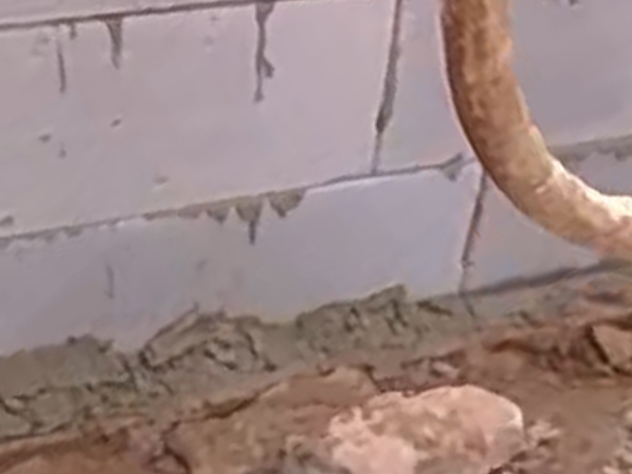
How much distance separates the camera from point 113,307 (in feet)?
4.277

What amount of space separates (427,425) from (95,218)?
37.1 cm

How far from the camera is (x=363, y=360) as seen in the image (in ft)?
4.674

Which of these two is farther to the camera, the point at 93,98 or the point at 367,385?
the point at 367,385

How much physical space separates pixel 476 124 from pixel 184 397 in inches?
32.48

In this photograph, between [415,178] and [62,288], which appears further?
[415,178]

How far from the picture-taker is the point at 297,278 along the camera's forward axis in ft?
4.599

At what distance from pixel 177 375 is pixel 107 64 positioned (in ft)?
1.186

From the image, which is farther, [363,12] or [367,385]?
[367,385]

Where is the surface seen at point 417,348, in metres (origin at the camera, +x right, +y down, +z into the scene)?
(0.113, 0.126, 1.470)

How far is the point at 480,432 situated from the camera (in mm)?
1217

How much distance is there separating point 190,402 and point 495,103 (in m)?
0.839

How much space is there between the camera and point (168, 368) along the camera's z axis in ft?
4.398

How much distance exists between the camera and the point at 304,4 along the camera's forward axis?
1.209m

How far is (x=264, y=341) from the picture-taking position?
1410 millimetres

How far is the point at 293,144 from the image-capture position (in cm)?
130.0

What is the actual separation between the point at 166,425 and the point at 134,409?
0.037 m

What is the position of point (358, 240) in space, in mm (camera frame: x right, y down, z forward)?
(45, 4, 1412)

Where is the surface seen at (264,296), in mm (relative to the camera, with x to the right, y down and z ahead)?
(-56, 65, 1395)

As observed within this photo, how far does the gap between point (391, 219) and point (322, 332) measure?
0.478ft

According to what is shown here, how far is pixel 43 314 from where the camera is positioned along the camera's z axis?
4.124ft
